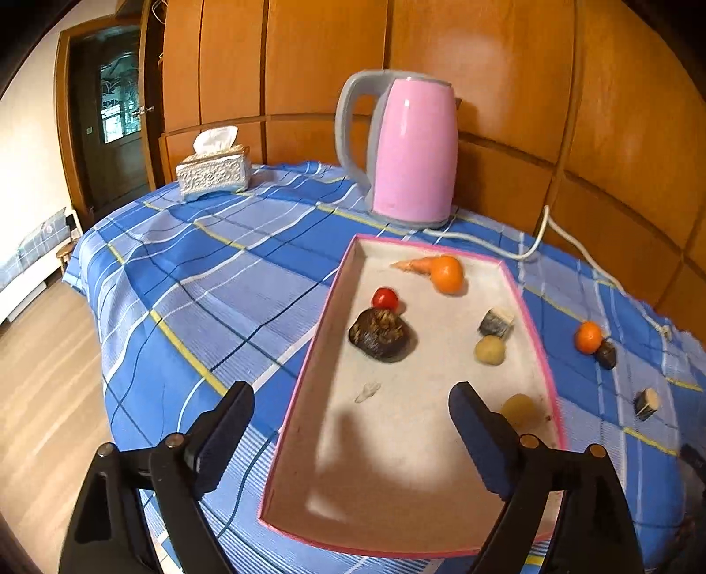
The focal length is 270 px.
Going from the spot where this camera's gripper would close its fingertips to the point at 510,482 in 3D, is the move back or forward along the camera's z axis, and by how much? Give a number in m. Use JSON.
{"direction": "back", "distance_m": 0.076}

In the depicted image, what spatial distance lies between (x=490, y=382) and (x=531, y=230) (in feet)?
1.394

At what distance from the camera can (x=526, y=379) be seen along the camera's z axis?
0.197m

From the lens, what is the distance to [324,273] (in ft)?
1.013

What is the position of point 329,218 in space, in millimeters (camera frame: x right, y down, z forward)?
(-34, -140, 413)

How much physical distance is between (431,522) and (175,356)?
0.238 meters

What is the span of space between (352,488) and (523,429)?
129mm

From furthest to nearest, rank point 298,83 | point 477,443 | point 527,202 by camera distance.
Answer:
1. point 298,83
2. point 527,202
3. point 477,443

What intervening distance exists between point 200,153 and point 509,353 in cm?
69.4

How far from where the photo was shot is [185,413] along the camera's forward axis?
0.177 metres

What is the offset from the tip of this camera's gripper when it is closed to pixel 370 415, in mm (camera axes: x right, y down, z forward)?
(14, 41, 48)

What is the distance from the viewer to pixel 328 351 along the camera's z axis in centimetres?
21.9

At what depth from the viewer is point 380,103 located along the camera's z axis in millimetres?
302

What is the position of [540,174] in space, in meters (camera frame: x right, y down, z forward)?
(0.367, -0.256, 0.381)

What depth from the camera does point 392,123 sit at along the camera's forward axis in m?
0.309

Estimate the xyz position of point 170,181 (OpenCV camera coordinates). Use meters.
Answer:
(-0.946, -0.661, 1.083)

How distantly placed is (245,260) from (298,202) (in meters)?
0.194

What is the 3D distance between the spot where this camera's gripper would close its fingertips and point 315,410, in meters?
0.066

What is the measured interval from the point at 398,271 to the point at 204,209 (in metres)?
0.417

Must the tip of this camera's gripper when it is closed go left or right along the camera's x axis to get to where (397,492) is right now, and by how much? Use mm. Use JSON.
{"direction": "right", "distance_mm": 29}

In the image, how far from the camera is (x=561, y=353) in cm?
23.0

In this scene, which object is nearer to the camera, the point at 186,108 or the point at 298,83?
the point at 298,83

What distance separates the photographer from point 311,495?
13.3 cm

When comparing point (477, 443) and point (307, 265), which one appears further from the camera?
point (307, 265)

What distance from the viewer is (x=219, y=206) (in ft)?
1.564

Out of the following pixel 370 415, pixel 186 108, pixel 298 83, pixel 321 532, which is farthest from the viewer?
pixel 186 108
